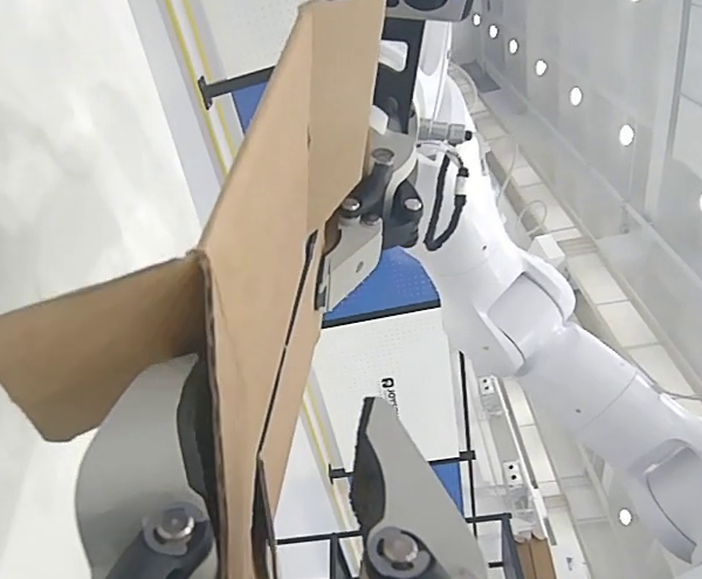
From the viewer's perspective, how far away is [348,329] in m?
3.747

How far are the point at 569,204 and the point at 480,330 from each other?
22.206ft

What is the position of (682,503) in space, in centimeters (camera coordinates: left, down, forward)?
(-33.1, 20.9, 54.7)

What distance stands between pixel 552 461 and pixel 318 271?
6.082m

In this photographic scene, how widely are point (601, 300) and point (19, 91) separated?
6.604 metres

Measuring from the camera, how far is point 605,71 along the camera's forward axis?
247.61 inches

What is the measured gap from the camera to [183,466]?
91mm

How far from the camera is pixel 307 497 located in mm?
3309

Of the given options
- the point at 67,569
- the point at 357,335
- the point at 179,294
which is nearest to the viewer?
the point at 179,294

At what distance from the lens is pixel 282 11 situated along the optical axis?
9.229ft

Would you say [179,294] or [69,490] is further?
[69,490]

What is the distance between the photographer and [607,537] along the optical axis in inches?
198.34

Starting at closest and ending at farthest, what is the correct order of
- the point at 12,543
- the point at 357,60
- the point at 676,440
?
the point at 357,60, the point at 12,543, the point at 676,440

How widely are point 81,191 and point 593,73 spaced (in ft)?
22.806

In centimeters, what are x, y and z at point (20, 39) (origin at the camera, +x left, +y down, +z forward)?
(20.4, -15.6, 35.8)

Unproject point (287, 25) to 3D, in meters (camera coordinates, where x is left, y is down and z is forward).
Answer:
(0.302, -1.208, 2.846)

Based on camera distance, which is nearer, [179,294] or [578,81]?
[179,294]

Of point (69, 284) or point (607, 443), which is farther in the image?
point (607, 443)

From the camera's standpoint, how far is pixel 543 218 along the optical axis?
6889 mm

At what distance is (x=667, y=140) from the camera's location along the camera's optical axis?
5.618 metres

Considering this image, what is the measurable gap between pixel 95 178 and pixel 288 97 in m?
0.325

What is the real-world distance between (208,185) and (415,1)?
2736 millimetres

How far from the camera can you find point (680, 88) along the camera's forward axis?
17.707 feet
